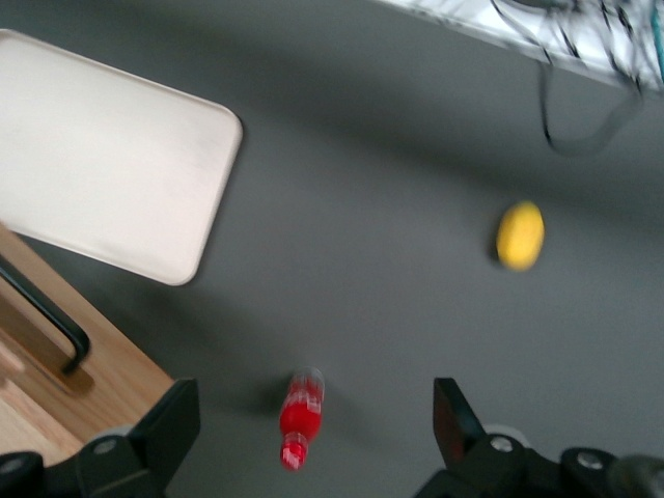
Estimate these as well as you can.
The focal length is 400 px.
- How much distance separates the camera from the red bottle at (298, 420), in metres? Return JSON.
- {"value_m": 0.470}
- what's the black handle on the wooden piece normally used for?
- it's normally used for gripping so you can pull or lift the thing it's attached to.
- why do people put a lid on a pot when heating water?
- a lid keeps the heat in so the water boils faster.
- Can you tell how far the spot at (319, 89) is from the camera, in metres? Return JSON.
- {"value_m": 0.576}
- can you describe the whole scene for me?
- a plain grey surface has a white tray at the upper left, a wooden piece with a black handle below it, and a small red bottle and a yellow oval object out in the open. some cables hang at the top right, and black gripper parts show along the bottom edge.
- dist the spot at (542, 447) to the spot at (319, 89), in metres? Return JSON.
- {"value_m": 0.642}
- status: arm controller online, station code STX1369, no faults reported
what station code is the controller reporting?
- the station code is STX1369.
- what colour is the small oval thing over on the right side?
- bright yellow
